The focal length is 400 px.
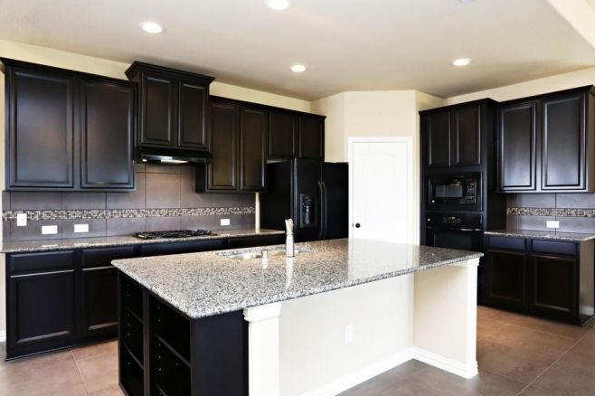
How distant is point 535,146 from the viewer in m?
4.28

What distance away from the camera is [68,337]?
327 cm

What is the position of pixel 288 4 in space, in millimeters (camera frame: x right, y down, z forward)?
(-66, -1355, 2809)

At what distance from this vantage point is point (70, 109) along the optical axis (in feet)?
11.4

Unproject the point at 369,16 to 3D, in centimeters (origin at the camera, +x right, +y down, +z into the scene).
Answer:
(54, -136, 299)

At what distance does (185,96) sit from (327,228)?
2190 millimetres

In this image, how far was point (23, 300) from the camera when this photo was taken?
3096 mm

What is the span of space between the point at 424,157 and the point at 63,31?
403cm

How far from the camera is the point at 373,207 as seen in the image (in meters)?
5.10

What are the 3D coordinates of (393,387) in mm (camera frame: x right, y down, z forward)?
(633, 1246, 2580)

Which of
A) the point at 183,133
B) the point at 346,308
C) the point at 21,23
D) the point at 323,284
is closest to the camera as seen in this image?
the point at 323,284

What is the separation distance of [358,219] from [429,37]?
240cm

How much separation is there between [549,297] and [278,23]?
3.69m

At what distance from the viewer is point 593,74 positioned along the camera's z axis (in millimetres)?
4146

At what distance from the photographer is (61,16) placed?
9.80 ft

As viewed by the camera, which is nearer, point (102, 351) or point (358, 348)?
point (358, 348)

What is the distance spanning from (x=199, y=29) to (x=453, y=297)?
281cm

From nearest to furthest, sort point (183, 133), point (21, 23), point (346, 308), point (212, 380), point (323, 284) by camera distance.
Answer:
point (212, 380) < point (323, 284) < point (346, 308) < point (21, 23) < point (183, 133)

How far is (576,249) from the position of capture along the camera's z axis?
12.4 feet

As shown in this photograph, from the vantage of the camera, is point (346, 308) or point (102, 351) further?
point (102, 351)

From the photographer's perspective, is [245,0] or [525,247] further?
[525,247]

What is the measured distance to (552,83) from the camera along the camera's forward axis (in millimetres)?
4458

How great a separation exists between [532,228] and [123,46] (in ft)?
15.6
